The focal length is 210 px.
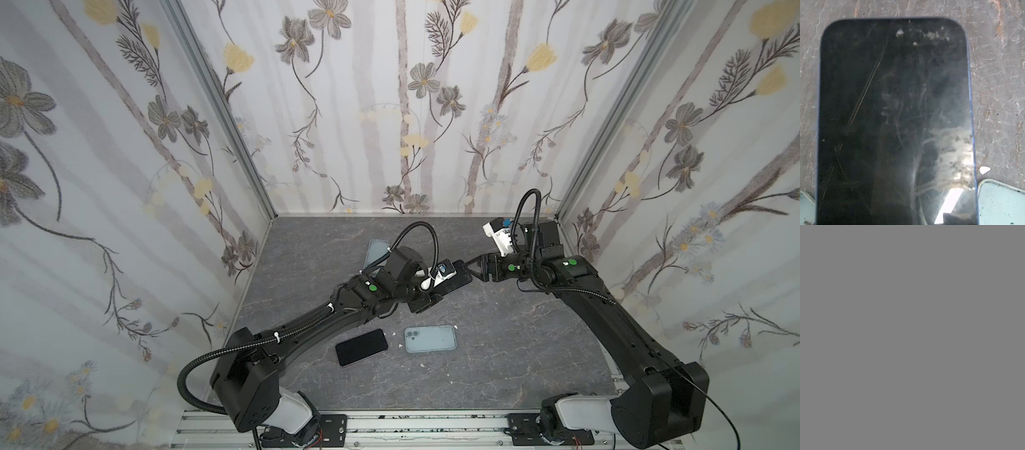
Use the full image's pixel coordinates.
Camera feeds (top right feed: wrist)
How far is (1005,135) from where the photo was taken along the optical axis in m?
0.288

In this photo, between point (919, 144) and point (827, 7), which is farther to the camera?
point (827, 7)

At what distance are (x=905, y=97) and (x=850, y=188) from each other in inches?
1.71

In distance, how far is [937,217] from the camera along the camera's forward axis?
0.287 feet

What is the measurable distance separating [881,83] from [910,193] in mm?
46

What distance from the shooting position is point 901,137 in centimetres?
9.2

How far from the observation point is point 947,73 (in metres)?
0.098

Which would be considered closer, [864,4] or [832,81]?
[832,81]

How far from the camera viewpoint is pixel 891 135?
0.092 metres

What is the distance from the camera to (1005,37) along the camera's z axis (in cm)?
34.3

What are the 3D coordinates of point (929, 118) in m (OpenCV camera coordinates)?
(0.007, 0.002, 0.094)

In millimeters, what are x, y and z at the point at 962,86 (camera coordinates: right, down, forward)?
(22, -11, 98)

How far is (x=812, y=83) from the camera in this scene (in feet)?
1.257

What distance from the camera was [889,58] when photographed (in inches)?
3.84

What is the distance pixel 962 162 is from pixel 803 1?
0.539 m

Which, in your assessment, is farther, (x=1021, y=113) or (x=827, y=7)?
(x=827, y=7)

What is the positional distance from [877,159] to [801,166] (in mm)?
292
